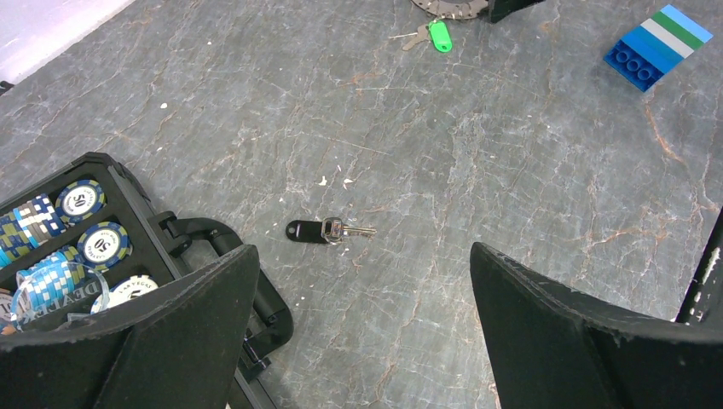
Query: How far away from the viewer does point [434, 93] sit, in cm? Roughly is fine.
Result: It's roughly 43 cm from the lens.
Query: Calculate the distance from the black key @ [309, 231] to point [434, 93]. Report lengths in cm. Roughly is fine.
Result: Straight line: 21 cm.
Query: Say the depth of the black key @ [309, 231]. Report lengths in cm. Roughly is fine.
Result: Its depth is about 36 cm.
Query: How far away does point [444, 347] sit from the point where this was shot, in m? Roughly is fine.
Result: I'd estimate 0.33 m.
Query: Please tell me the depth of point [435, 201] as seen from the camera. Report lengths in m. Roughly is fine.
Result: Roughly 0.38 m.
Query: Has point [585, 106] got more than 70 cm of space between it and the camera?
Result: No
